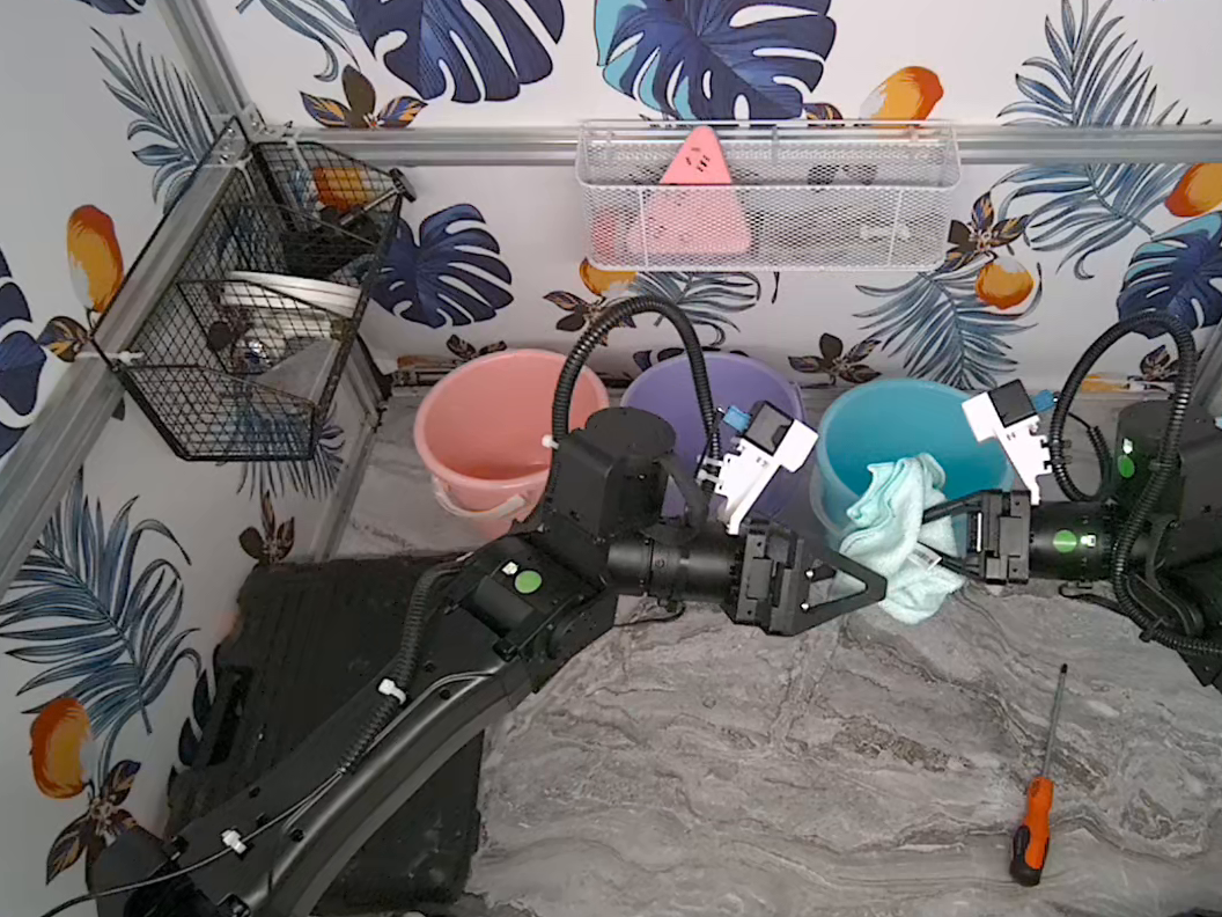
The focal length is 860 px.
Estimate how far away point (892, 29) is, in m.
0.870
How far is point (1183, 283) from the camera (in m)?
1.130
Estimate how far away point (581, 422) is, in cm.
52.9
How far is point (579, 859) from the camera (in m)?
0.846
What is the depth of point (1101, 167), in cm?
99.2
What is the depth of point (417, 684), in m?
0.464
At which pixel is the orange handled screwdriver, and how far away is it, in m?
(1029, 857), 0.819 m
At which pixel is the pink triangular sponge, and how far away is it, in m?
(694, 210), 0.925 m
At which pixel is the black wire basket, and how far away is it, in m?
(232, 336), 0.845 m
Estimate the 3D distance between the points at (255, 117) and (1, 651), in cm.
59.8
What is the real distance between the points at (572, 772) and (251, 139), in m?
0.759
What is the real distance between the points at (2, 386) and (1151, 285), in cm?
120.9
